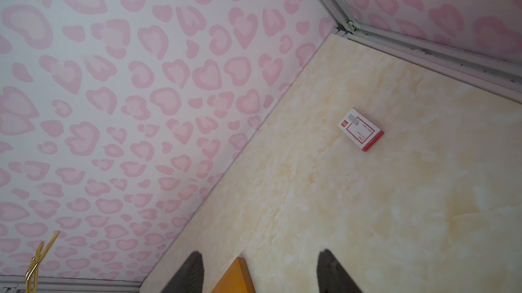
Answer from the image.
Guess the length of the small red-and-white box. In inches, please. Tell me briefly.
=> Estimated 3 in.
